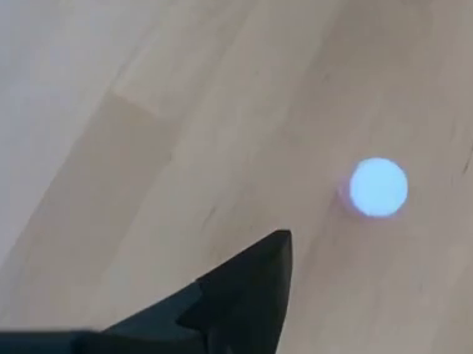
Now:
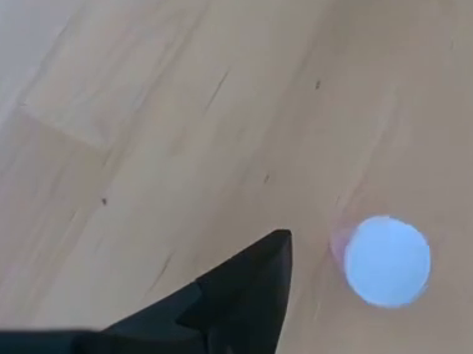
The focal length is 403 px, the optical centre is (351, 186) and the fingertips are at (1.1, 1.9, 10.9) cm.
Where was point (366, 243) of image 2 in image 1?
[364, 174]
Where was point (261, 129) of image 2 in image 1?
[282, 110]
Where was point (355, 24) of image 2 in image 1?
[353, 32]
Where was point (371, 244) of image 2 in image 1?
[368, 176]
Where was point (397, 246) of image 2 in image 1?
[386, 177]
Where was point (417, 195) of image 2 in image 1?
[402, 156]
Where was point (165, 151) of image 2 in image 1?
[212, 128]
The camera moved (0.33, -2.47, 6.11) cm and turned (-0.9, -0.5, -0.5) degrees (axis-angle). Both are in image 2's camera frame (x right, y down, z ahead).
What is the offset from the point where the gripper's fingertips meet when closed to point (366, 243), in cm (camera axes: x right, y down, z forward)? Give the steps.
In image 1: (364, 174)
Lens distortion: small
With the camera's turn undone = (364, 174) rotated by (0.9, 0.5, 0.5) degrees = (368, 168)
Disparity in y = 168 − 243 = -75 px
Pixels from centre = 168 − 186 = -18 px
Depth = (focal length × move down − pixels from centre × move ahead) / disparity = (403 × (-2.47) − (-18) × 6.11) / (-75) = (-995.41 − (-109.98)) / (-75) = -885.43 / (-75) = 11.8 cm
Right of the camera = (x − centre x) × depth / focal length = (366 − 351) × 11.8 / 403 = 0.4 cm
Down from the camera = (y − centre y) × depth / focal length = (243 − 186) × 11.8 / 403 = 1.7 cm
From the fingertips = (right, down, depth) − fingertips = (0.4, 1.7, 11.8) − (1.1, 1.9, 10.9) = (-0.7, -0.2, 0.9) cm
Between the fingers? maybe
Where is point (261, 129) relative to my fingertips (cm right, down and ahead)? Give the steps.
In image 1: (282, 110)
Lens distortion: small
With the camera's turn undone = (282, 110) rotated by (0.9, 0.5, 0.5) degrees = (286, 103)
Disparity in y = 103 − 129 = -26 px
Pixels from centre = 103 − 186 = -83 px
Depth = (focal length × move down − pixels from centre × move ahead) / disparity = (403 × (-2.47) − (-83) × 6.11) / (-26) = (-995.41 − (-507.13)) / (-26) = -488.28 / (-26) = 18.8 cm
Right of the camera = (x − centre x) × depth / focal length = (261 − 351) × 18.8 / 403 = -4.2 cm
Down from the camera = (y − centre y) × depth / focal length = (129 − 186) × 18.8 / 403 = -2.7 cm
From the fingertips = (right, down, depth) − fingertips = (-4.2, -2.7, 18.8) − (1.1, 1.9, 10.9) = (-5.3, -4.6, 7.9) cm
Between the fingers? no
